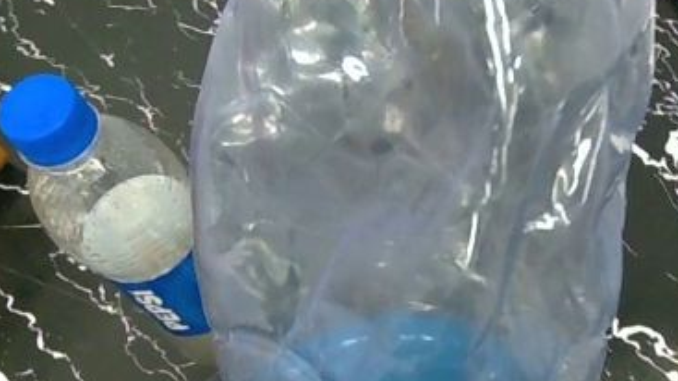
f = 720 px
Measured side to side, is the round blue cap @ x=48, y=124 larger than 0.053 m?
No
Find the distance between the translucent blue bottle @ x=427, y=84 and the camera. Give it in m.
0.081
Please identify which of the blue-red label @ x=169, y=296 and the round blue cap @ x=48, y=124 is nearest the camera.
round blue cap
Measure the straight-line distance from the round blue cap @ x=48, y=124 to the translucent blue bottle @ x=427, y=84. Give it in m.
0.217
